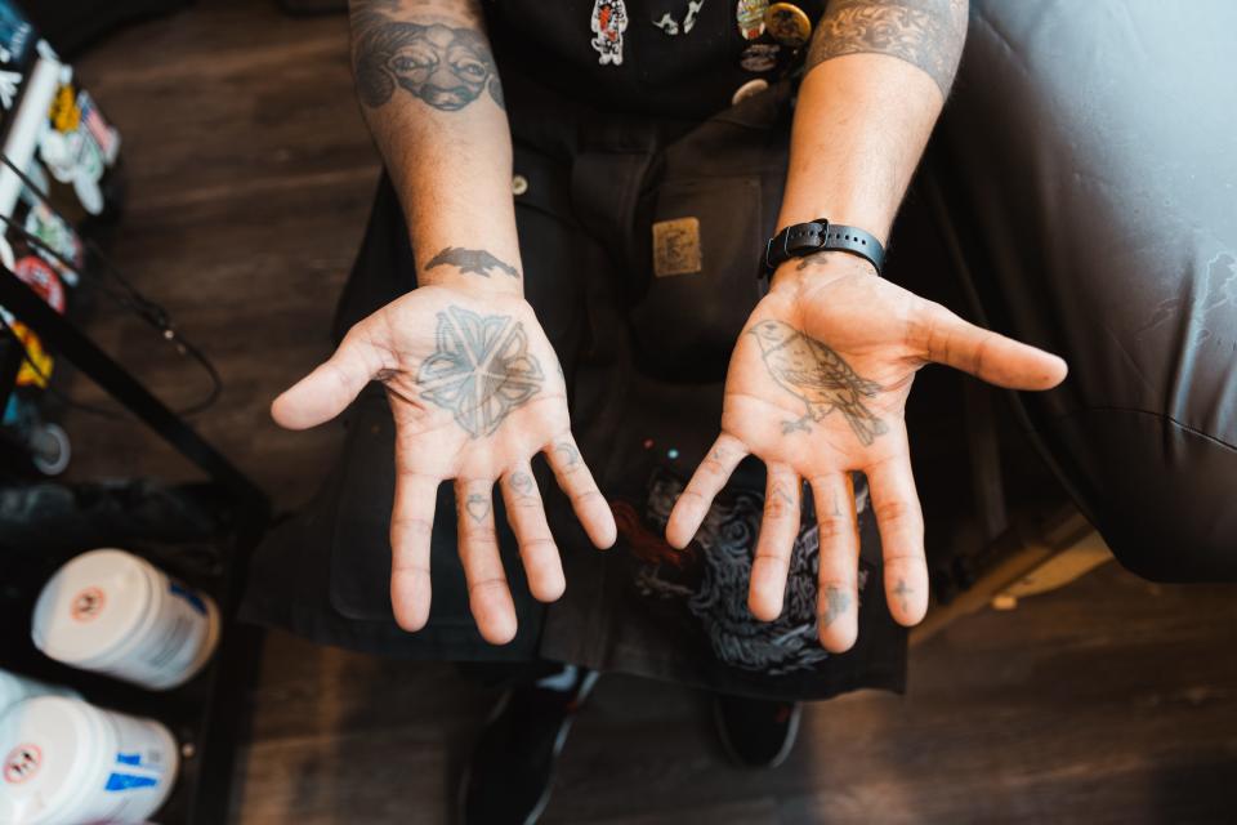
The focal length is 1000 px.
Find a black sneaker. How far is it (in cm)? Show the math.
Pixel: (757, 728)
Edge pixels: (713, 716), (794, 740)
Size in pixels = sqrt((794 - 713)**2 + (740 - 716)**2) = 84 px
Real size ~ 7.5 cm
Depth = focal length * real size / size in pixels = 1000 * 7.5 / 84 = 89.3 cm
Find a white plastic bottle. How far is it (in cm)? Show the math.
Pixel: (125, 620)
Edge pixels: (39, 598), (217, 643)
Size in pixels = sqrt((217 - 39)**2 + (643 - 598)**2) = 184 px
Real size ~ 15.3 cm
Depth = focal length * real size / size in pixels = 1000 * 15.3 / 184 = 83.2 cm
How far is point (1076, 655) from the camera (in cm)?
92.6
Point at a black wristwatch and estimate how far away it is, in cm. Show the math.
Pixel: (822, 242)
Edge pixels: (766, 248), (879, 242)
Size in pixels = sqrt((879 - 766)**2 + (248 - 242)**2) = 113 px
Real size ~ 6.9 cm
Depth = focal length * real size / size in pixels = 1000 * 6.9 / 113 = 61.1 cm
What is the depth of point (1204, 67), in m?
0.626
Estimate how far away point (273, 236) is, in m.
1.219
